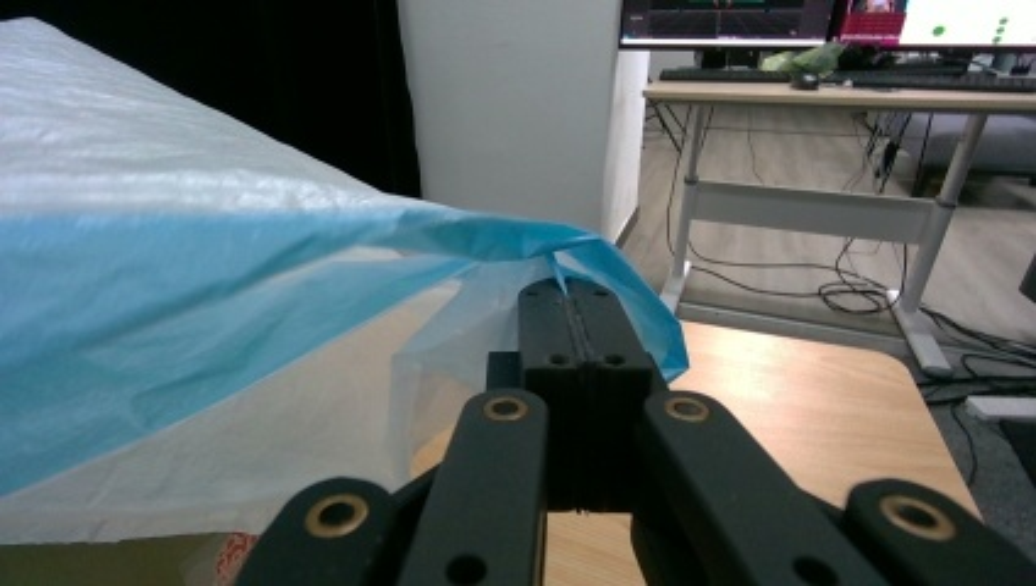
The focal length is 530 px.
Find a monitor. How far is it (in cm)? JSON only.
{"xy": [670, 30], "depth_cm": 161.0}
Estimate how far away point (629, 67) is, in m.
1.86
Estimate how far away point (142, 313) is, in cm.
12.1
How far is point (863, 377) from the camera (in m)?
0.45
